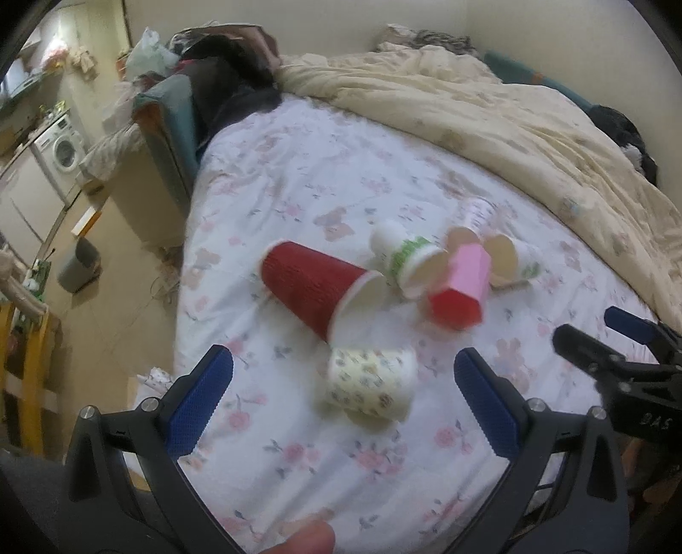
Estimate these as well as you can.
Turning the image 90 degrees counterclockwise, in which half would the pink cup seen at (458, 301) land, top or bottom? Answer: top
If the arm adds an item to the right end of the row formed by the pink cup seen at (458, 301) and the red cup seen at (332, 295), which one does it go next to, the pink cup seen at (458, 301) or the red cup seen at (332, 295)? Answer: the pink cup
